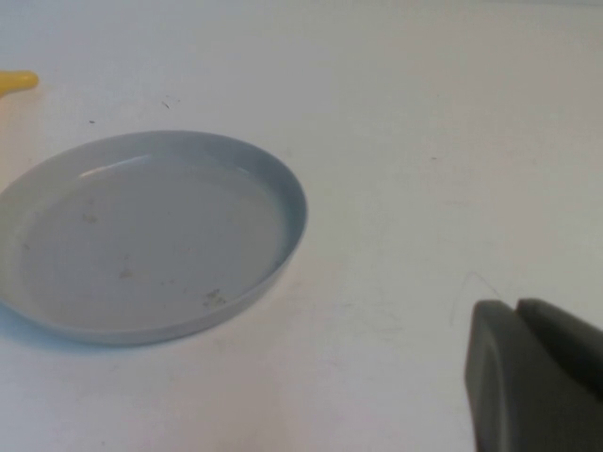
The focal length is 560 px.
Out of the spot at pixel (387, 259) and the spot at pixel (124, 80), closest to the camera is the spot at pixel (387, 259).
The spot at pixel (351, 427) has a depth from the camera of 0.264 m.
Comparing how far the spot at pixel (106, 316) and the spot at pixel (45, 425) are from the camera, the nearer is the spot at pixel (45, 425).
Looking through the camera, the spot at pixel (236, 373) is about 0.283 m away.
The range from the camera to the spot at pixel (81, 427) is 0.256 m.
Going straight from the spot at pixel (45, 425) to the spot at pixel (81, 427) covers 0.016 m.
Between the spot at pixel (236, 373) and the spot at pixel (106, 316), the distance is 0.077 m.
